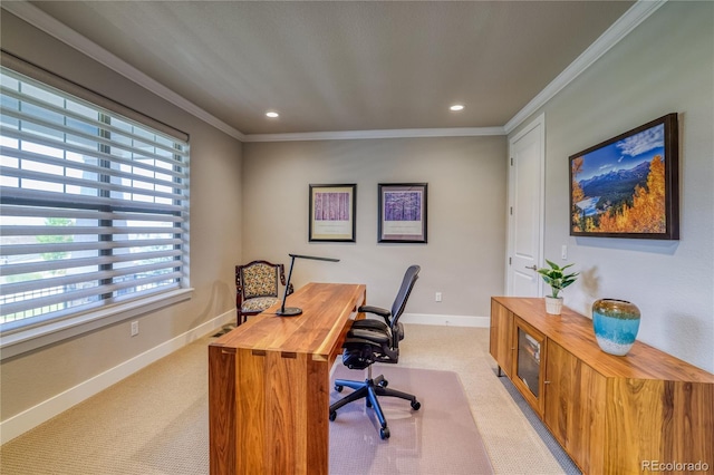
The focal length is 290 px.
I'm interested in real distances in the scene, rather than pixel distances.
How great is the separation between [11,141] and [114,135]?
2.26ft

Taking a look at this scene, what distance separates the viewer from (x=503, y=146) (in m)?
3.67

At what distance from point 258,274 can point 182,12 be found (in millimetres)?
2631

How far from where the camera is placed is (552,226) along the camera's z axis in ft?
8.52

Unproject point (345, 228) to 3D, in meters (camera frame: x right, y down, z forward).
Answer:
(-0.16, -0.13, 3.97)

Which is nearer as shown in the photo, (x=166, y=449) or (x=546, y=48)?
(x=166, y=449)

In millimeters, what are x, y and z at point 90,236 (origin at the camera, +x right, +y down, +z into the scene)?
(-2062, -4, 2236)

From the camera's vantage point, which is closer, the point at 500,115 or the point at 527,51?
the point at 527,51

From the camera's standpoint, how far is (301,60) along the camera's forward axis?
223 centimetres

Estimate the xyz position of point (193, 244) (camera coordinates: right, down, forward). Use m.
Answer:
(-1.81, 0.08, 3.20)

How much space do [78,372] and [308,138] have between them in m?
3.31

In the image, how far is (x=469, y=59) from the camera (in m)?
2.20

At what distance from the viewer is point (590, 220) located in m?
2.05

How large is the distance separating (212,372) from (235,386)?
13 cm

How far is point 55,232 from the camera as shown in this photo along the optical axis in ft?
6.40

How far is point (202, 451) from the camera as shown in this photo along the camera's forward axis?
5.46ft

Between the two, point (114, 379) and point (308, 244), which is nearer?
point (114, 379)

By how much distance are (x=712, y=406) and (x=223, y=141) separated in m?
4.48

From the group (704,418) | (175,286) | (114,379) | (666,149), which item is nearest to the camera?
(704,418)

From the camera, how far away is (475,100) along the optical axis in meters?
2.90

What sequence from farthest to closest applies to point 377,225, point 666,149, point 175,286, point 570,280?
point 377,225 → point 175,286 → point 570,280 → point 666,149

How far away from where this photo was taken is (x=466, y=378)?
2.48 metres

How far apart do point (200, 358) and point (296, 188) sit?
2340 millimetres
